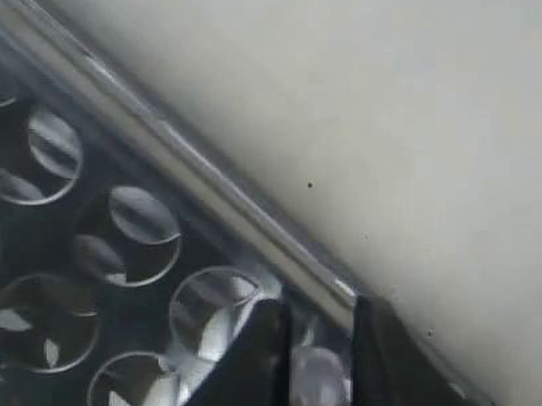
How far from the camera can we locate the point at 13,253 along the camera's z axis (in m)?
0.140

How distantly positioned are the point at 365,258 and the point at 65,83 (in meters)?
0.128

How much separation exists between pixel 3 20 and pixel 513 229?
17.3cm

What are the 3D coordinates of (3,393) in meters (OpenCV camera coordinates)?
(-0.056, 0.040, 0.147)

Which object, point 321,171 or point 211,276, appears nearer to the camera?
point 211,276

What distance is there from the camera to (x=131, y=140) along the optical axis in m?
0.136

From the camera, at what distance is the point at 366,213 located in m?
0.225

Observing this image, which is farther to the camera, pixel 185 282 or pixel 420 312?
pixel 420 312

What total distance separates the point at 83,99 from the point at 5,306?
4.7 centimetres

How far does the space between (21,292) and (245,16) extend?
11.2cm

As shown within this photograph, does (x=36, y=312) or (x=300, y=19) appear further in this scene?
(x=300, y=19)

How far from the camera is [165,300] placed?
142 millimetres

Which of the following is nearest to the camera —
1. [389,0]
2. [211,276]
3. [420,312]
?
[211,276]

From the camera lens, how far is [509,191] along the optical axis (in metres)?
0.224

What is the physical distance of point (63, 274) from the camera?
141 mm

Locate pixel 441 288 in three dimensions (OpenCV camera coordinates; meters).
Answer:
(0.061, 0.030, 0.231)

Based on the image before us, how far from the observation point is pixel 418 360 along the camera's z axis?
3.68 inches

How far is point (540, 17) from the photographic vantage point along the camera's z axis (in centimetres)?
21.2

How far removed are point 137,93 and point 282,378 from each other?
13.6 centimetres

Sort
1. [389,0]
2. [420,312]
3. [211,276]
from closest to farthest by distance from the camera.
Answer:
1. [211,276]
2. [389,0]
3. [420,312]

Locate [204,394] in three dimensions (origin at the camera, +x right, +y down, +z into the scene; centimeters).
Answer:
(-0.8, 2.4, 8.6)

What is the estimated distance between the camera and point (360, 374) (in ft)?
0.336

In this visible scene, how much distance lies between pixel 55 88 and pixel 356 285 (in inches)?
5.19
